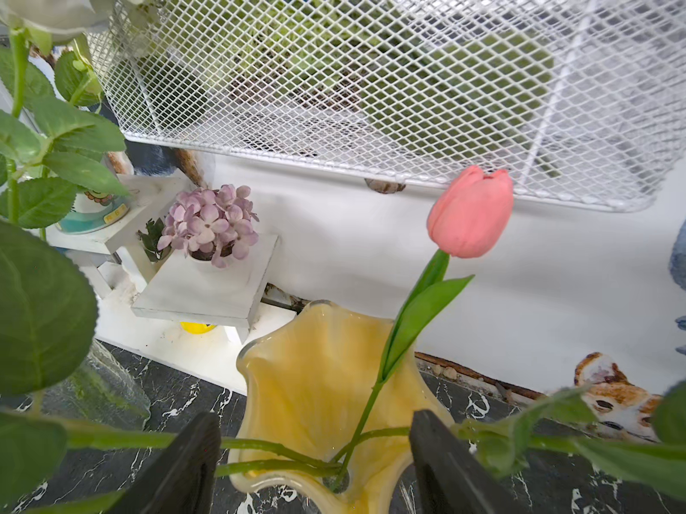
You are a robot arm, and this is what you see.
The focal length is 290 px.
| nearer item, the surface at (200, 339) vs the surface at (240, 244) | surface at (240, 244) |
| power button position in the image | Not in frame |
| the surface at (158, 180) distance from viewpoint (inches) | 16.0 |
| 3D distance between the pink tulip at (470, 213) and the surface at (382, 203) (inches) | 8.9 |
